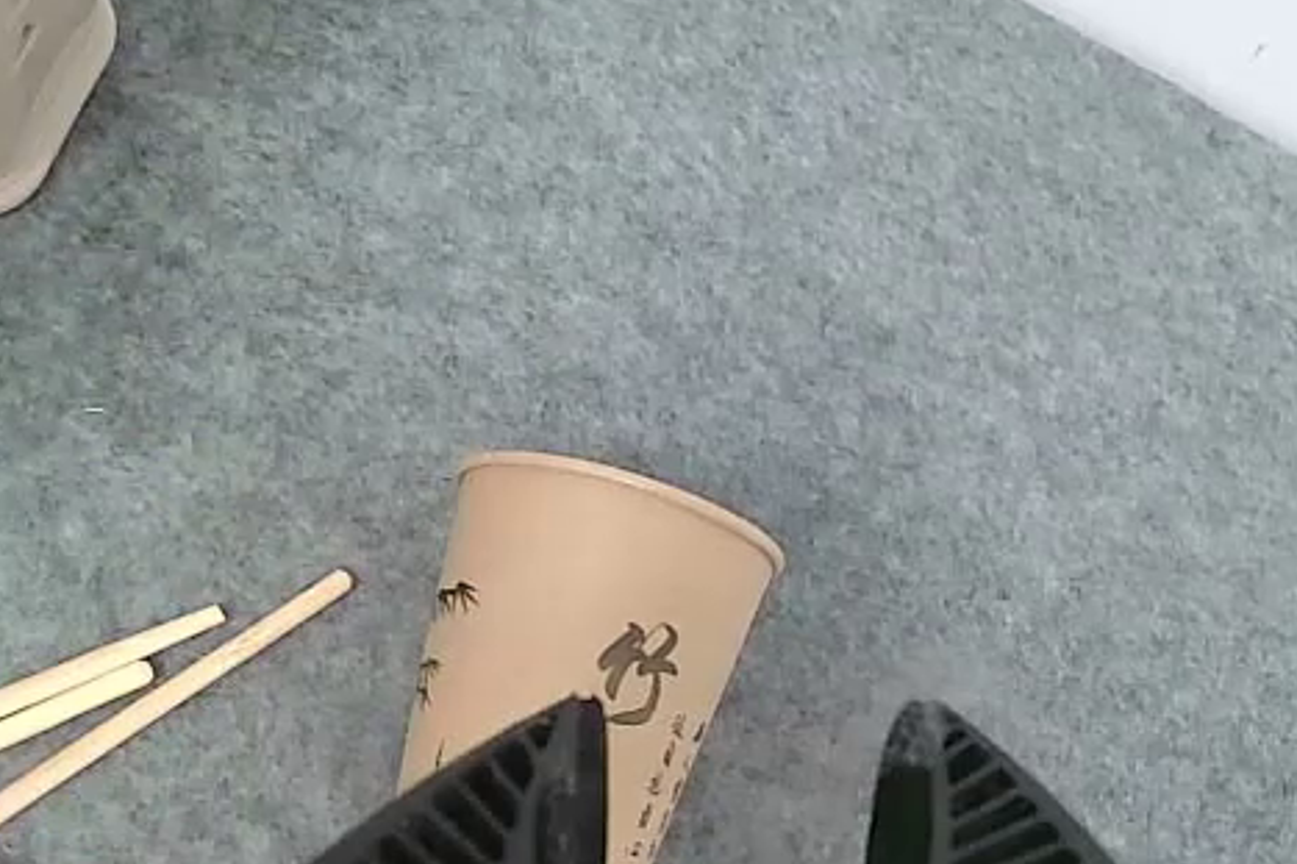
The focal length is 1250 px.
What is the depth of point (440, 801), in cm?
11.2
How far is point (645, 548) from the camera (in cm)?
24.9
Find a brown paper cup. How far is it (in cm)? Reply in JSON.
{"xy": [604, 582], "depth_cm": 24.6}
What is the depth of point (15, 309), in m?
0.28
